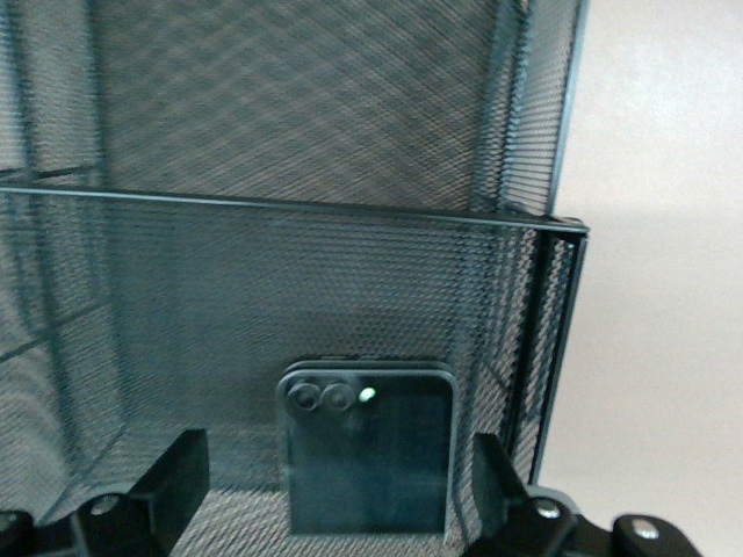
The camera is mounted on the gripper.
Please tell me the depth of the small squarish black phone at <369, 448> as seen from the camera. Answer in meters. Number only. 0.187
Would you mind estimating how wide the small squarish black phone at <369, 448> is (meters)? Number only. 0.073
